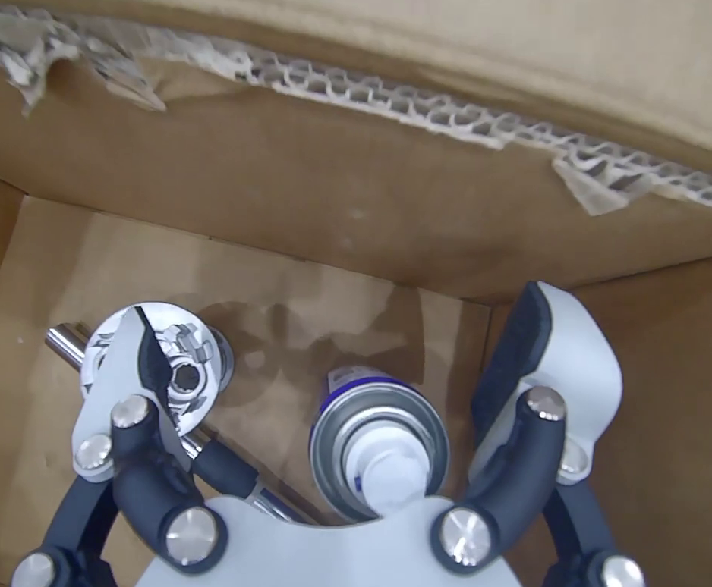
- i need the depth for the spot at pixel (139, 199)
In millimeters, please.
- 161 millimeters or so.
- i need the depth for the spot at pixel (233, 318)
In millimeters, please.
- 205 millimeters or so.
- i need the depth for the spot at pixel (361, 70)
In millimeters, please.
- 61 millimeters or so.
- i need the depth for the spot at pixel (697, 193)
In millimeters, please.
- 69 millimeters or so.
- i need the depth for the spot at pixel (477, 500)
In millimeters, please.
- 66 millimeters or so.
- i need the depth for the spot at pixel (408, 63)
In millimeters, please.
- 59 millimeters or so.
